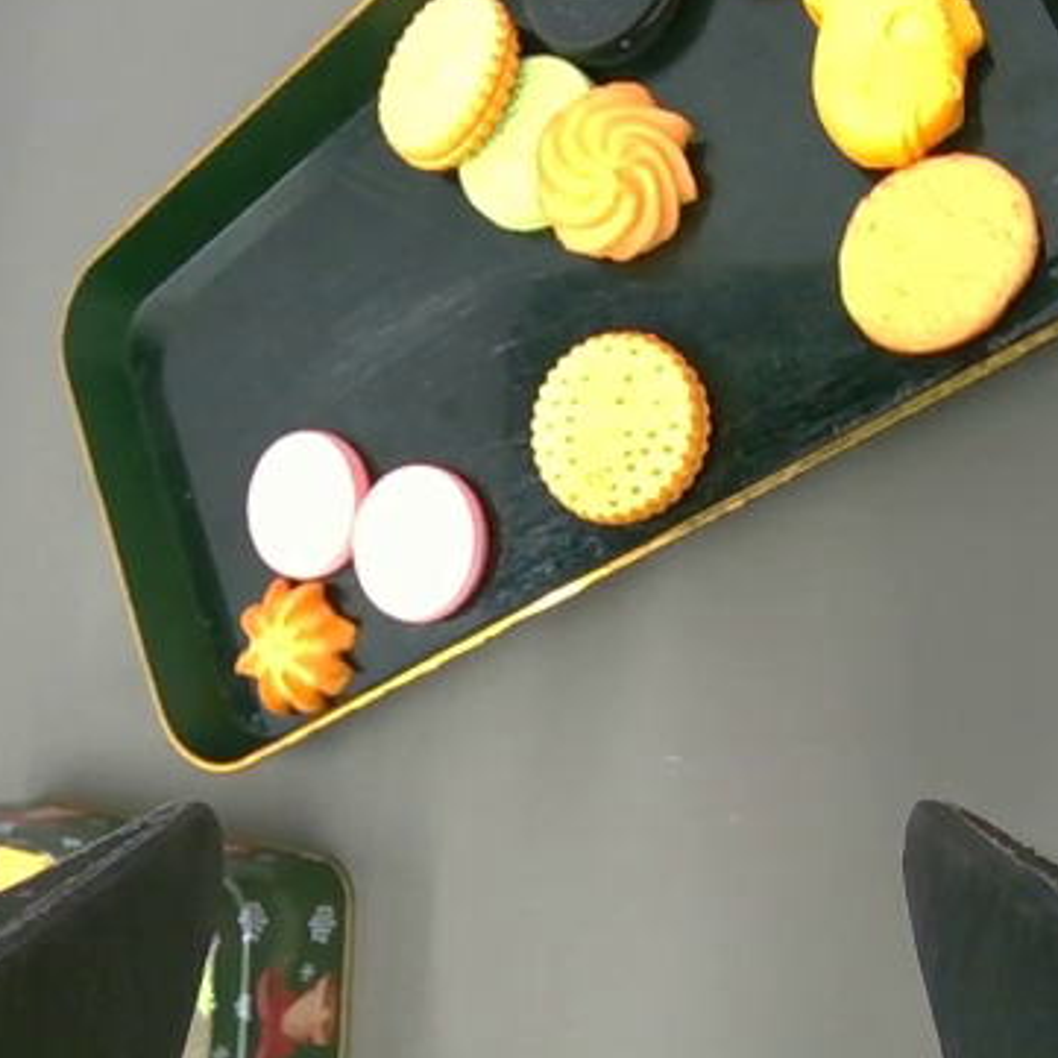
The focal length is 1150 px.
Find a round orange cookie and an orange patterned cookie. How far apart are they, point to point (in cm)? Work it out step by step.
Round orange cookie: at (936, 253), depth ≈ 25.1 cm
Orange patterned cookie: at (611, 150), depth ≈ 28.3 cm
Gap in the image plane ≈ 8.0 cm
Depth gap = 28.3 - 25.1 = 3.2 cm
Total distance = sqrt(gap in the image plane^2 + depth gap^2) = sqrt(8.0^2 + 3.2^2) = 8.6 cm
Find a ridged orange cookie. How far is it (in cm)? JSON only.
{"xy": [449, 77], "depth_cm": 31.0}
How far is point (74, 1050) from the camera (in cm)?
10.6
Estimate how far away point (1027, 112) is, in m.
0.251
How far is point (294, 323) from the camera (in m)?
0.362
